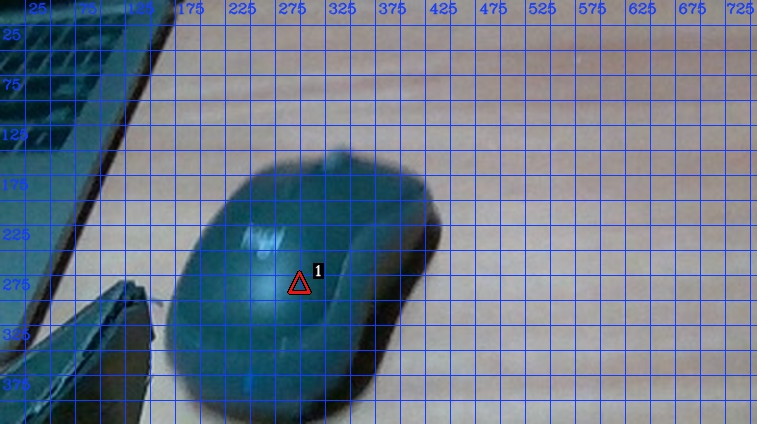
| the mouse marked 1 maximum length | 84 millimetres |
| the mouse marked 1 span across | 52 millimetres |
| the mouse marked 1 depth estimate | 233 millimetres |
